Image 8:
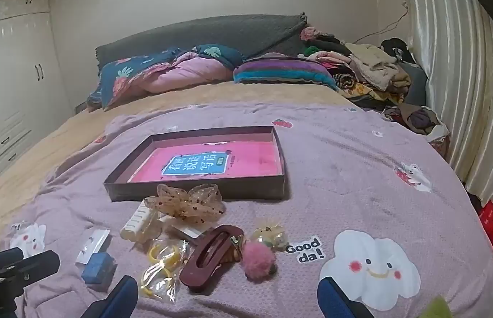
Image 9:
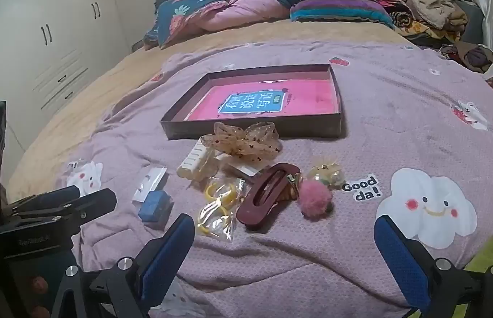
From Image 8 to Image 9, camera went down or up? down
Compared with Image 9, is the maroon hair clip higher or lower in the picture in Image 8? lower
